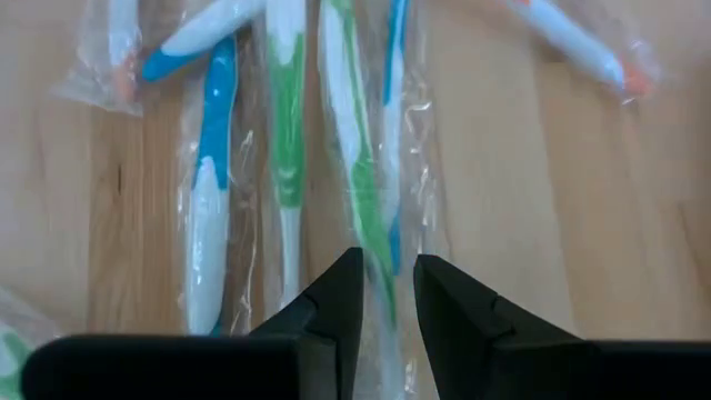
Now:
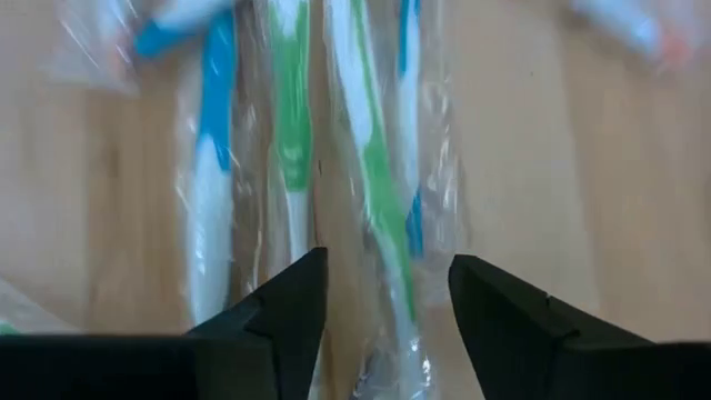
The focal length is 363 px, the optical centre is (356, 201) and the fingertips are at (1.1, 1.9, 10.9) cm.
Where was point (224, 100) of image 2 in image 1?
[224, 122]
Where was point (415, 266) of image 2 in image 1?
[397, 278]
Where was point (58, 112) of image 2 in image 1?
[66, 130]
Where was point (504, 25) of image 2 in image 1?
[484, 57]
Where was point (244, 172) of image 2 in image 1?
[241, 190]
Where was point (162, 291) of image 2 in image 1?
[160, 301]
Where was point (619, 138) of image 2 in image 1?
[591, 161]
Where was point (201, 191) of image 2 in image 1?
[200, 208]
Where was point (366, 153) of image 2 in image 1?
[354, 174]
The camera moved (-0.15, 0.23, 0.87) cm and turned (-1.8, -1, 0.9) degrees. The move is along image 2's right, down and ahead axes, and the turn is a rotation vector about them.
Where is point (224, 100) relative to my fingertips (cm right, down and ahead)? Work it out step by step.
Same point in image 1: (224, 122)
Lens distortion: small
With the camera's turn undone = (224, 122) rotated by (1.8, 1, -0.9) degrees = (229, 113)
Parallax in y = 113 − 100 = 13 px
Pixels from centre = 113 − 201 = -88 px
Depth = (focal length × move down − pixels from centre × move ahead) / parallax = (363 × 0.23 − (-88) × 0.87) / 13 = (83.49 − (-76.56)) / 13 = 160.05 / 13 = 12.3 cm
Right of the camera = (x − centre x) × depth / focal length = (224 − 356) × 12.3 / 363 = -4.5 cm
Down from the camera = (y − centre y) × depth / focal length = (100 − 201) × 12.3 / 363 = -3.4 cm
Offset = (right, down, depth) − fingertips = (-4.5, -3.4, 12.3) − (1.1, 1.9, 10.9) = (-5.6, -5.3, 1.4) cm
Between the fingers? no
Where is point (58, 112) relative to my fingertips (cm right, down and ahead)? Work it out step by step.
Same point in image 1: (66, 130)
Lens distortion: small
With the camera's turn undone = (66, 130) rotated by (1.8, 1, -0.9) degrees = (73, 124)
Parallax in x = 73 − 58 = 15 px
Pixels from centre = 73 − 356 = -283 px
Depth = (focal length × move right − pixels from centre × move ahead) / parallax = (363 × (-0.15) − (-283) × 0.87) / 15 = (-54.45 − (-246.21)) / 15 = 191.76 / 15 = 12.8 cm
Right of the camera = (x − centre x) × depth / focal length = (58 − 356) × 12.8 / 363 = -10.5 cm
Down from the camera = (y − centre y) × depth / focal length = (112 − 201) × 12.8 / 363 = -3.1 cm
Offset = (right, down, depth) − fingertips = (-10.5, -3.1, 12.8) − (1.1, 1.9, 10.9) = (-11.6, -5.0, 1.9) cm
Between the fingers? no
